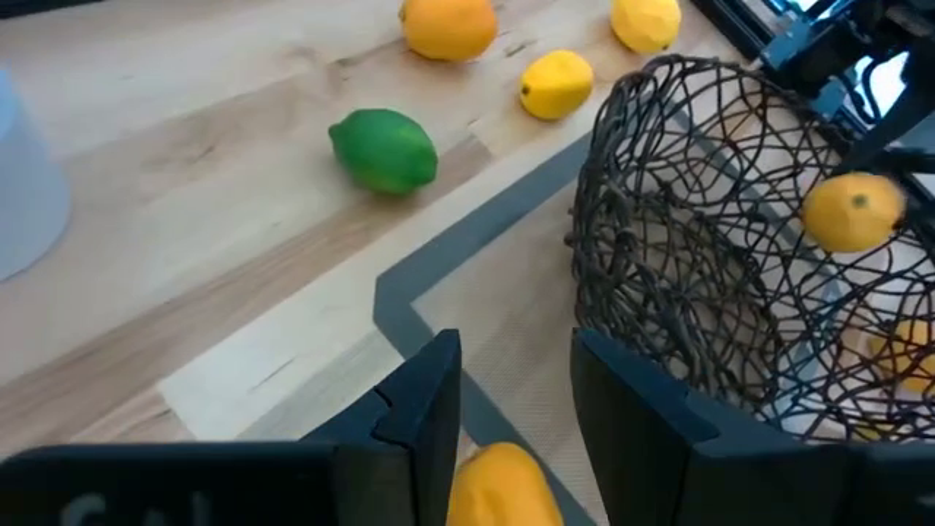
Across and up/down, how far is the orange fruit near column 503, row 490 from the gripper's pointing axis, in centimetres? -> 0.4 cm to the right / 12.2 cm down.
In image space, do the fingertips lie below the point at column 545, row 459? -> No.
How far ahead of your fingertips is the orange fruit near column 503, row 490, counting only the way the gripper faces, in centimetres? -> Roughly 8.0 cm.
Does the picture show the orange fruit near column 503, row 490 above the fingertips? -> No.
